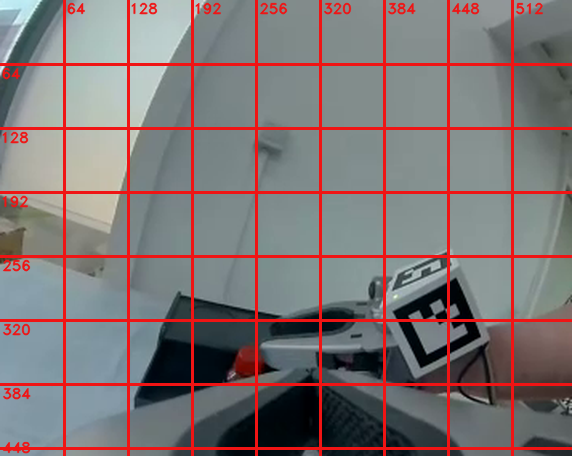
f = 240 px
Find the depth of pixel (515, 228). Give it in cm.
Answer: 108.1
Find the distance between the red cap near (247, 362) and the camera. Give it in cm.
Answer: 24.4
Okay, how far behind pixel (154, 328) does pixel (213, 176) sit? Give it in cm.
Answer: 30.1
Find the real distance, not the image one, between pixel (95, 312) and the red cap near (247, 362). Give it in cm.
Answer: 36.8
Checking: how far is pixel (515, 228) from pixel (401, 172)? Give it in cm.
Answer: 94.8
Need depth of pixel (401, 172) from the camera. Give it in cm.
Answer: 85.8
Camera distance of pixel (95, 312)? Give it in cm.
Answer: 39.5
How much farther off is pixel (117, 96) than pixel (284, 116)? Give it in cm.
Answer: 16.4
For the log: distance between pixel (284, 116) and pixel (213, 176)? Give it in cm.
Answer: 29.3
